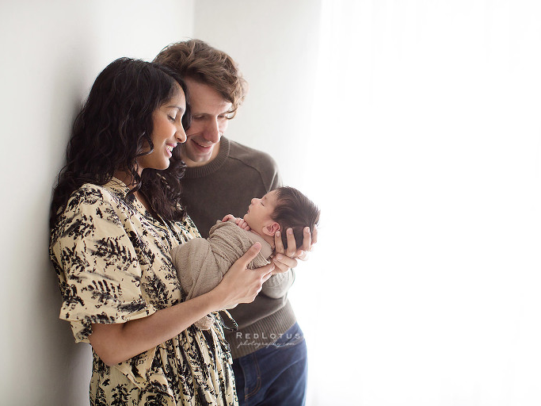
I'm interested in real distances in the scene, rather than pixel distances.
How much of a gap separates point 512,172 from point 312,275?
3.97ft

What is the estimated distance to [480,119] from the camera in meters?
2.41

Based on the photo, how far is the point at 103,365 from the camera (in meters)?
1.10

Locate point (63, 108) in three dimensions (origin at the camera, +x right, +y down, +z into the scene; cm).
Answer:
(-51, -23, 111)

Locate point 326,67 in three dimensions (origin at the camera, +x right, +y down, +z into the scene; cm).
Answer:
(32, -76, 254)

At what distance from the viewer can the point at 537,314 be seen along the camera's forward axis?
2.42 meters

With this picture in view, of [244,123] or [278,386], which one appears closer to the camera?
[278,386]

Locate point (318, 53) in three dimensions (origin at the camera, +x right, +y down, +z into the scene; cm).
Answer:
(27, -85, 258)

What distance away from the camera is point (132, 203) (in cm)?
120

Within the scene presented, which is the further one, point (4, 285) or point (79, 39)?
point (79, 39)

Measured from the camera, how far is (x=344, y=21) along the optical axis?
2.52 meters

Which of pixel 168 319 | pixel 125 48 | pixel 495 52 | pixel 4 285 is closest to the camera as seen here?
pixel 4 285

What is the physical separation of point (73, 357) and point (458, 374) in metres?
2.10

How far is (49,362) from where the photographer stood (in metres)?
1.07

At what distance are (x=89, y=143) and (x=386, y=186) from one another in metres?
1.75

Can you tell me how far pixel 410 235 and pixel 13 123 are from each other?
209 centimetres

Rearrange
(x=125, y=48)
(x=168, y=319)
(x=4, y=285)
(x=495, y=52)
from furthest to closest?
(x=495, y=52) > (x=125, y=48) > (x=168, y=319) > (x=4, y=285)

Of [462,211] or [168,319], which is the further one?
[462,211]

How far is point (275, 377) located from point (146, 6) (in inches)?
59.9

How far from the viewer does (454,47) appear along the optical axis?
243 cm

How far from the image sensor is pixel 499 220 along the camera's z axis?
2.42 metres

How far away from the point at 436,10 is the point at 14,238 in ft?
7.71

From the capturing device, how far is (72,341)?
121 cm
